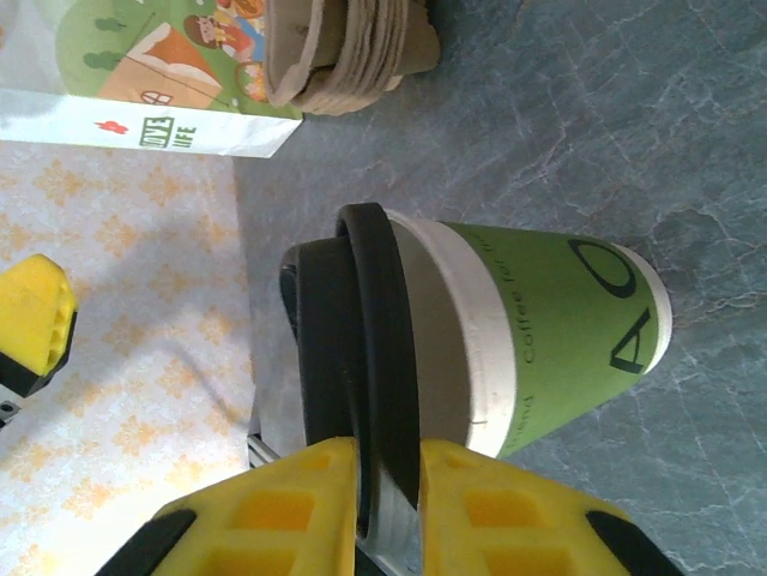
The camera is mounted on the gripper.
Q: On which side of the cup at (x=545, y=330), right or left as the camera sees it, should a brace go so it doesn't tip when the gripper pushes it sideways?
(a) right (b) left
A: a
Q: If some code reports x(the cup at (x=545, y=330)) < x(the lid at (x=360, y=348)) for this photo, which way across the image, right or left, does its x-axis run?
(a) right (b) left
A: b
